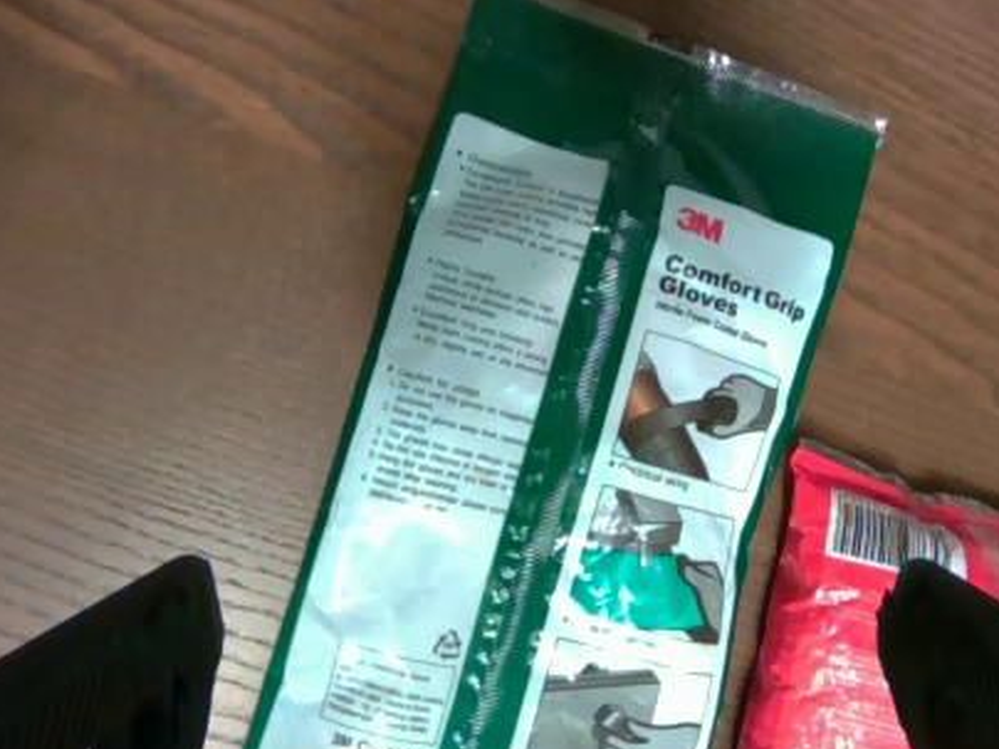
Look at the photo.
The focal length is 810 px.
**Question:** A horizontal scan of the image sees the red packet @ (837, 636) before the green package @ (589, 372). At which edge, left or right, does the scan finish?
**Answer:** Left.

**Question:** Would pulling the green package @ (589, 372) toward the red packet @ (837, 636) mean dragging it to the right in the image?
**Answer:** Yes.

